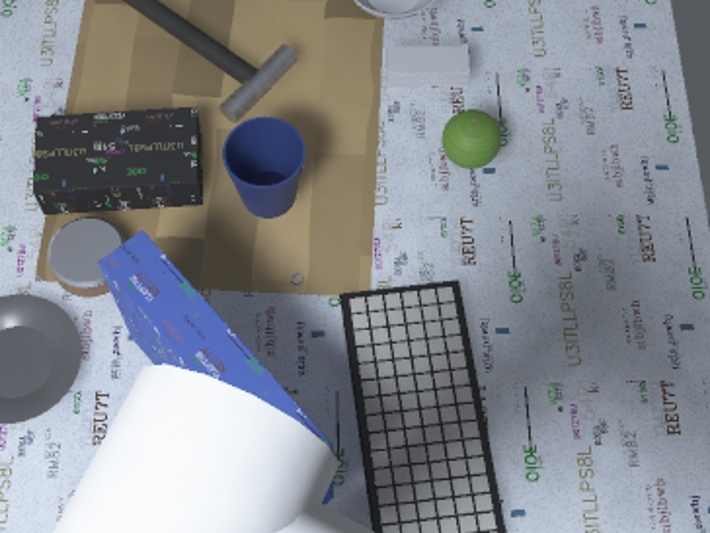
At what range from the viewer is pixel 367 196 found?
128.5cm

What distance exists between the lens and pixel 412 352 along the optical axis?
1186 mm

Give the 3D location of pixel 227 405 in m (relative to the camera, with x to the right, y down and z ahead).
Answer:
(-0.056, 0.061, 0.493)

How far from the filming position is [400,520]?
3.639ft

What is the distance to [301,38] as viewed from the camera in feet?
4.522

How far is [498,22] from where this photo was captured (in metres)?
1.391

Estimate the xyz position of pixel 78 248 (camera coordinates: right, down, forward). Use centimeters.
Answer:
(-29.8, -1.9, 121.3)

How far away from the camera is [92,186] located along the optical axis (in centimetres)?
122.6

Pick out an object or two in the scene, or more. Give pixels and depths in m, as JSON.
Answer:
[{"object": "box", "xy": [118, 161], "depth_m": 1.240}, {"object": "keyboard", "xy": [424, 424], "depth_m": 1.152}]

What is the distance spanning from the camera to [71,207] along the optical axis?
4.132ft

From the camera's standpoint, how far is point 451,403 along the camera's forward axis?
116.2cm
